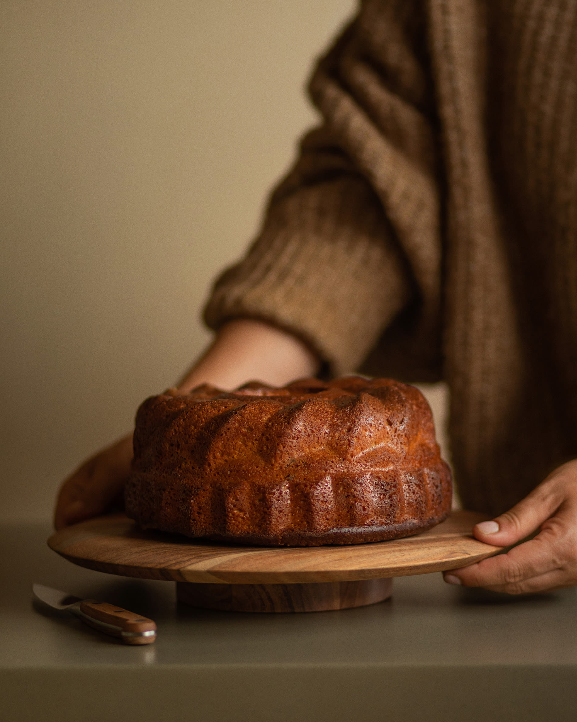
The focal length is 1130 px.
The breadth of the knife at column 101, row 616 is about 0.8 inches.
For the bundt cake at column 290, row 463 versus the cake stand pedestal base at column 286, row 596, the larger object is the bundt cake.
Relative to the camera, the knife at column 101, row 616 sits at a depth of 30.6 inches.
The physical length of the wooden cake stand at column 268, row 565 comes to roughly 12.2 inches.
